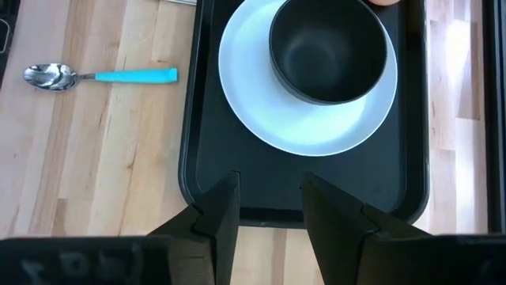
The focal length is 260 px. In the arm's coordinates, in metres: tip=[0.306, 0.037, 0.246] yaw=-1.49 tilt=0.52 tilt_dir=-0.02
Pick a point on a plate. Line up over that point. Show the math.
Plate: pixel (306, 129)
Going straight down, the gripper lands at: (249, 182)
Error right in the image: about 0.081 m
Error up in the image: about 0.077 m
Image right, in the arm's axes = (cos(yaw), sin(yaw)) = (cos(-1.49), sin(-1.49)) = (0.081, -0.997)
Image up, in the arm's axes = (-sin(yaw), cos(yaw)) = (0.997, 0.081)
Move = error right * image right + error up * image up = 0.081 * (0.081, -0.997) + 0.077 * (0.997, 0.081) = (0.083, -0.075) m
Goal = tip + move = (0.306, 0.037) + (0.083, -0.075) = (0.389, -0.038) m
Length of the move = sqrt(0.083^2 + (-0.075)^2) = 0.112 m
Lined up before moving (within 0.02 m)? 0.112 >= 0.02, so no
